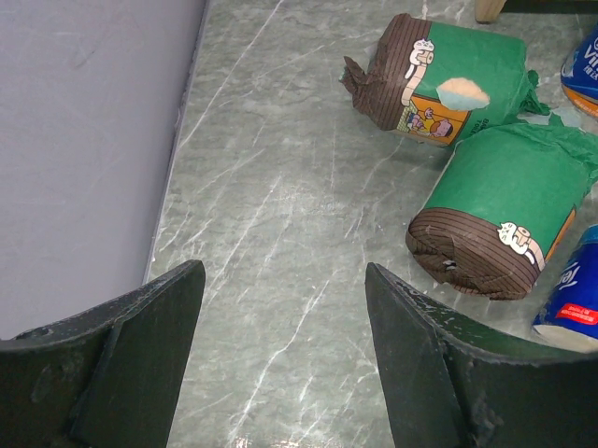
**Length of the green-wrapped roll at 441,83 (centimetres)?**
19.7 centimetres

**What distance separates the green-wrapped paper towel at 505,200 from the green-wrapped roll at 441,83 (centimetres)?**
11.7 centimetres

